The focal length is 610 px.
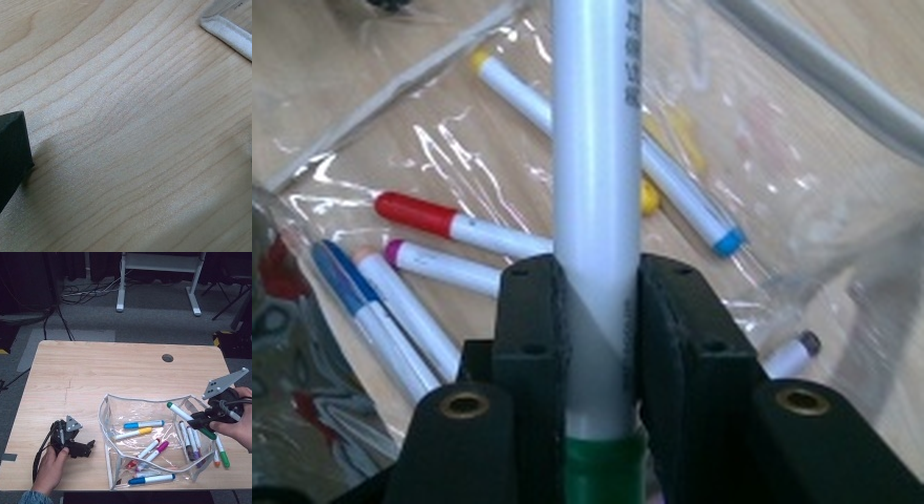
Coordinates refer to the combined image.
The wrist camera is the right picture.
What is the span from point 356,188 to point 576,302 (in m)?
0.266

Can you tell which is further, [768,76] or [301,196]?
[768,76]

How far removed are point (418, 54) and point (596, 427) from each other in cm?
31.0

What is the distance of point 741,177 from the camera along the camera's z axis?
348mm

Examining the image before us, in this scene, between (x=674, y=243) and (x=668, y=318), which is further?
(x=674, y=243)

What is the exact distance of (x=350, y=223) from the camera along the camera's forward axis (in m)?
0.331

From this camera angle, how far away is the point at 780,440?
0.068 meters

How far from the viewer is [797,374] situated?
31.3cm

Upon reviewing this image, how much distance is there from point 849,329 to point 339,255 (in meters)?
0.274

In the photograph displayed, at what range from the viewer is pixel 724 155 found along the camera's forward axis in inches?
13.82

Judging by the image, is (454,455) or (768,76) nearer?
(454,455)

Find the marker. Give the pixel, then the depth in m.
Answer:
(596, 179), 0.104 m

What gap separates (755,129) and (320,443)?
30.0 centimetres

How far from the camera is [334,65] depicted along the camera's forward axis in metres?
0.354

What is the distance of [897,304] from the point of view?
0.331m

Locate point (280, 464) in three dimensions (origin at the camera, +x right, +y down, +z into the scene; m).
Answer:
(-0.169, 0.117, 0.319)

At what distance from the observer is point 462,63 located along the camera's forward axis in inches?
14.03

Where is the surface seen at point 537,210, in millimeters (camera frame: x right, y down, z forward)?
(-28, -23, 337)
